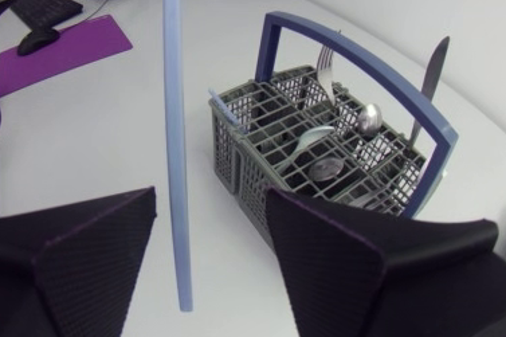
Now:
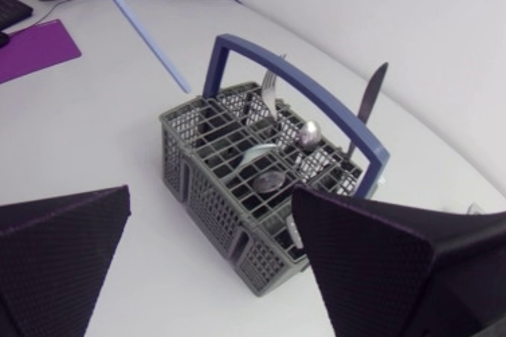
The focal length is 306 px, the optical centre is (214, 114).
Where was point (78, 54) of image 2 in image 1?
[129, 47]
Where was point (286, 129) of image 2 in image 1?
[345, 114]
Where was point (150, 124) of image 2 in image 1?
[201, 111]
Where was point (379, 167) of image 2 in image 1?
[447, 149]
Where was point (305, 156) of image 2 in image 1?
[365, 143]
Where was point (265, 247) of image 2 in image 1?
hidden
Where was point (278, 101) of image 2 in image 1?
[335, 85]
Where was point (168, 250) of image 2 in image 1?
[216, 244]
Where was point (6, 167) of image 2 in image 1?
[52, 158]
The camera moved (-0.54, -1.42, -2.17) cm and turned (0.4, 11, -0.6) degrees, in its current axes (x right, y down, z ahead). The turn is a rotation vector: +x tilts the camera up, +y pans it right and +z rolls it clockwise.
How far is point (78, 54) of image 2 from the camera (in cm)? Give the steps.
Same point in image 1: (129, 47)
Lens distortion: too large to triangulate
Depth ≈ 63.5 cm
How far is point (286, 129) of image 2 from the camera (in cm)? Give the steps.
Same point in image 1: (345, 114)
Lens distortion: too large to triangulate
Depth ≈ 34.6 cm
